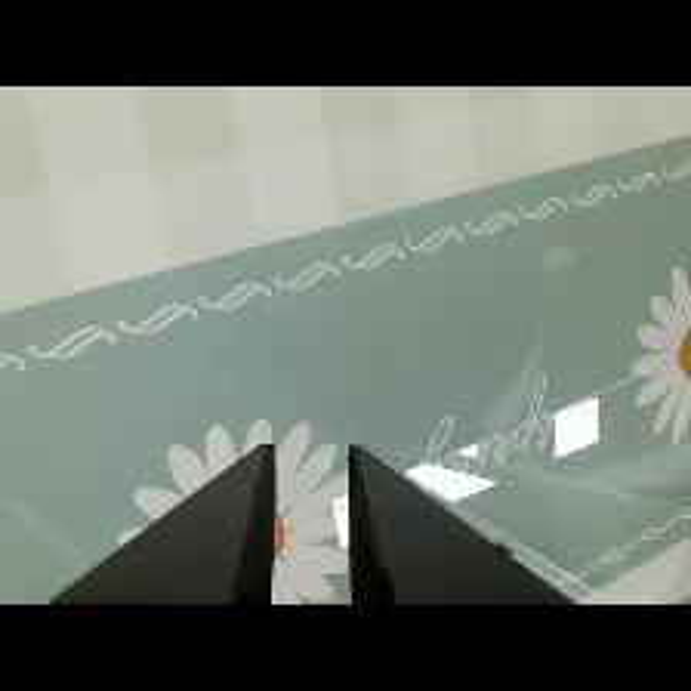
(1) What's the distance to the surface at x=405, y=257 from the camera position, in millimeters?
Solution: I'd estimate 351 millimeters.
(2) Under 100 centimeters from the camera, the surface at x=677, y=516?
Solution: Yes
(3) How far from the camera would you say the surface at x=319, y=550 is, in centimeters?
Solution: About 36.2 centimeters from the camera.
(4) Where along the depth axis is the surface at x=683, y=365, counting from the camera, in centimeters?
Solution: About 46.0 centimeters from the camera.
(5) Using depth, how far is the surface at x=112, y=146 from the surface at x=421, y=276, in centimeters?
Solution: Roughly 15.4 centimeters in a straight line.
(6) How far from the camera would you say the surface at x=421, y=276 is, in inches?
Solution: Maybe 14.1 inches.
